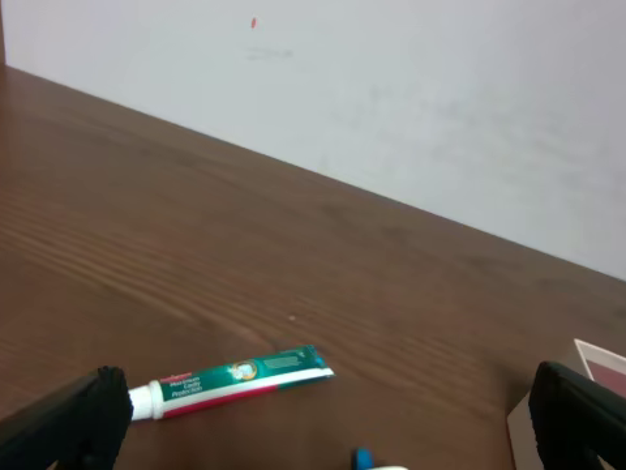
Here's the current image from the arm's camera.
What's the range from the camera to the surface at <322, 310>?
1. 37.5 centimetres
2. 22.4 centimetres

1

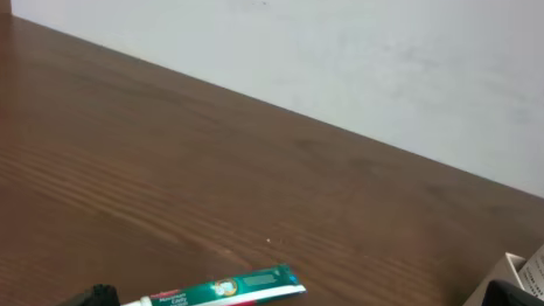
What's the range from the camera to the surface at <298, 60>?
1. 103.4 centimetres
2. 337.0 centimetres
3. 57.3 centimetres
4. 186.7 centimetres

3

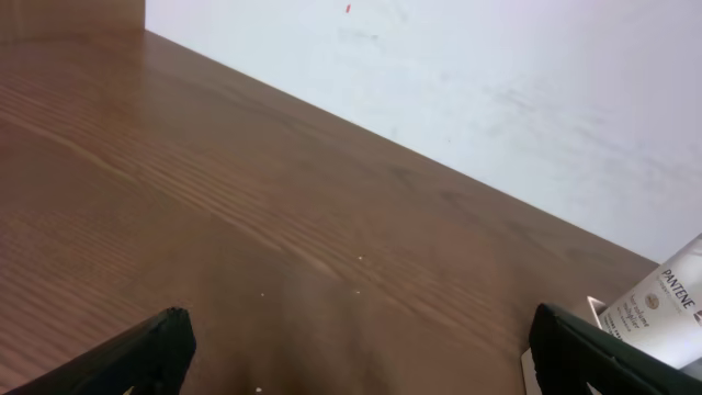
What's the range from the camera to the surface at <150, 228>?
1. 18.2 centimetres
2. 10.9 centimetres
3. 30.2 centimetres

3

